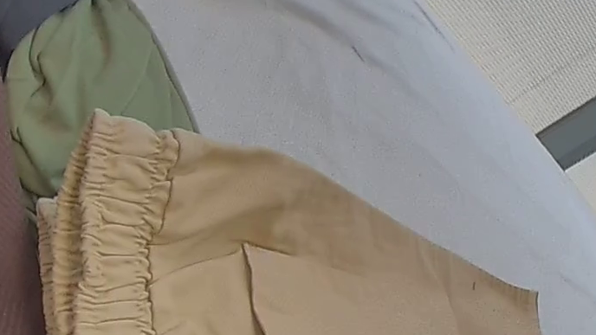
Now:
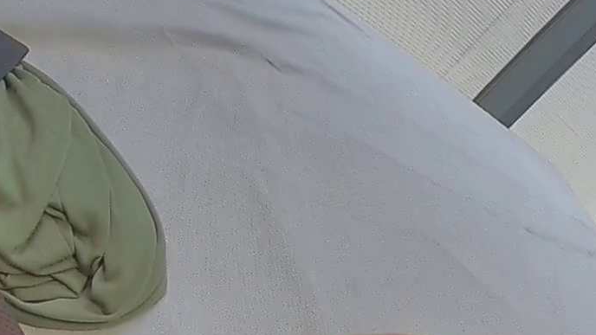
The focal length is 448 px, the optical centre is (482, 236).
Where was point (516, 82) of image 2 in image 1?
[581, 128]
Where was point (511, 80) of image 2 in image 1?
[577, 124]
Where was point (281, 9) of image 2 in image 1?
[374, 2]
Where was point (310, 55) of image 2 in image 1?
[393, 54]
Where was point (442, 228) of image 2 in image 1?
[482, 256]
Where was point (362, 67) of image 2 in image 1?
[438, 78]
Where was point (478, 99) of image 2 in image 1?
[541, 134]
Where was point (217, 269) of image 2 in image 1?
hidden
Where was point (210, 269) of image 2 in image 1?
hidden
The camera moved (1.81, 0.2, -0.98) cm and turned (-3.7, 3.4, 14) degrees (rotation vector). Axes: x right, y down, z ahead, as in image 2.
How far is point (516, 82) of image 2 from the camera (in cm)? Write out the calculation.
Same point in image 1: (581, 128)
Lens distortion: small
Corrected for the turn = (581, 128) rotated by (3.7, -3.4, -14) degrees = (523, 80)
Shift in x = 523 - 516 = 7 px, too small to triangulate
Depth ≈ 146.7 cm
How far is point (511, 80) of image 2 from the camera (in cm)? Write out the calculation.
Same point in image 1: (577, 124)
Lens distortion: small
Corrected for the turn = (577, 124) rotated by (3.7, -3.4, -14) degrees = (518, 77)
Shift in x = 518 - 511 = 7 px, too small to triangulate
Depth ≈ 147.7 cm
